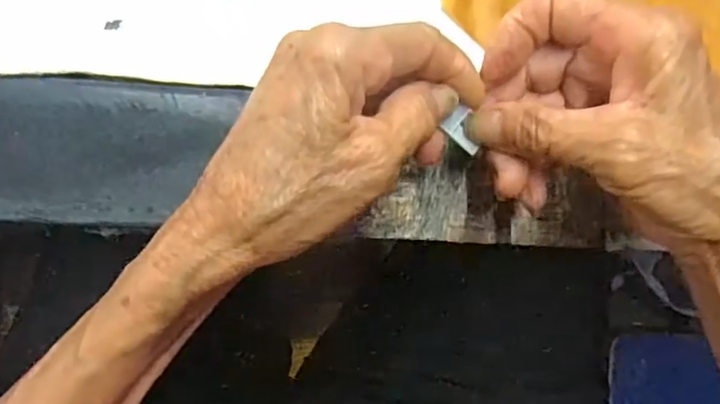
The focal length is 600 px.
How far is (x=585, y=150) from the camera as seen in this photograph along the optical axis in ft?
0.672

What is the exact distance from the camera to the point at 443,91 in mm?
221

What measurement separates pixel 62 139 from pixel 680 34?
0.225m

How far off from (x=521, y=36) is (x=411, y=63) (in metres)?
0.051

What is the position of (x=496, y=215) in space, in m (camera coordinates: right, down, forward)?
(0.061, 0.006, 0.279)

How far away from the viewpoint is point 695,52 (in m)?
0.202

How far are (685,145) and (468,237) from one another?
10.1 cm

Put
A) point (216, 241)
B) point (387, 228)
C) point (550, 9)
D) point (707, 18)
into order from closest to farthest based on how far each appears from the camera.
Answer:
point (216, 241) → point (550, 9) → point (387, 228) → point (707, 18)

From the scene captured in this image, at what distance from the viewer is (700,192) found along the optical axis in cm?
19.8

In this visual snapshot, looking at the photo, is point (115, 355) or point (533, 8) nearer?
point (115, 355)

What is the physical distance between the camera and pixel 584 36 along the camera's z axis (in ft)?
0.713

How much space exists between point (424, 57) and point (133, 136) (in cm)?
12.0

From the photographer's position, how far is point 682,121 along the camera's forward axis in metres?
0.200

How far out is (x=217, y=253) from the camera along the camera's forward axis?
0.604ft

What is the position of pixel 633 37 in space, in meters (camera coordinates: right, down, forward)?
(0.090, -0.054, 0.204)

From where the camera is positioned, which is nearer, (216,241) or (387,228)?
(216,241)

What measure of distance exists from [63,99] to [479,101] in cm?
16.4

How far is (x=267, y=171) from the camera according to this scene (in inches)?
7.04

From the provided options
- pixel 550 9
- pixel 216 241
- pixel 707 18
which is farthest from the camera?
pixel 707 18

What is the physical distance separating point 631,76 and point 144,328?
0.180 meters

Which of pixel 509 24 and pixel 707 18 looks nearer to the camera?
pixel 509 24

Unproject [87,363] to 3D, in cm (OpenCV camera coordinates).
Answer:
(-8.8, 5.2, 18.9)

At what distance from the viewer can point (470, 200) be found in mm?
277
